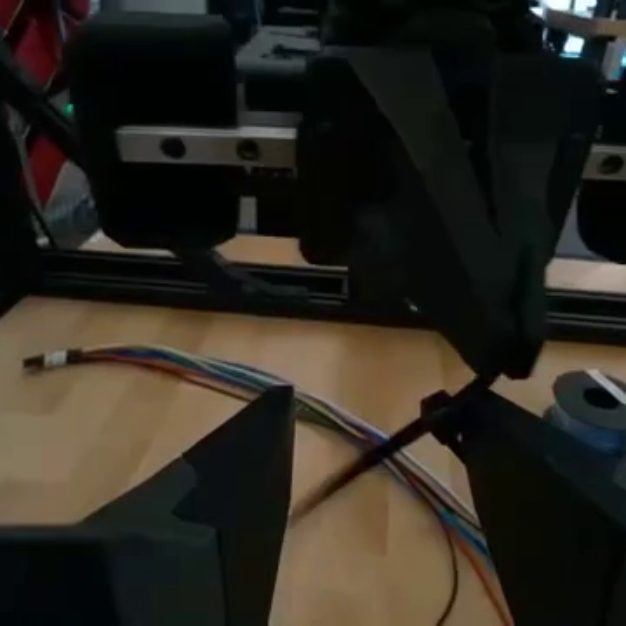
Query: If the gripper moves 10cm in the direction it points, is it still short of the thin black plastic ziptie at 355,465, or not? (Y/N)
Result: Y
